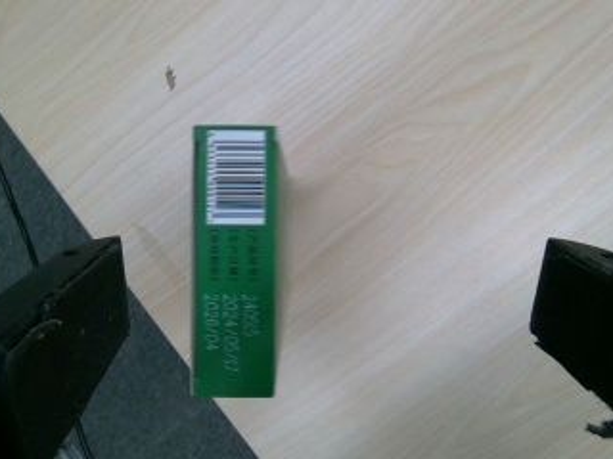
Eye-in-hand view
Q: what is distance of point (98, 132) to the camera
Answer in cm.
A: approximately 28.4 cm
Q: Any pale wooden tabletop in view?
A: yes
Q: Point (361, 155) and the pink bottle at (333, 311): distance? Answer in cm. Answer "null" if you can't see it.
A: null
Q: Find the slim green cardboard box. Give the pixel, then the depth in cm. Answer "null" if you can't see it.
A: (234, 262), 13.7 cm
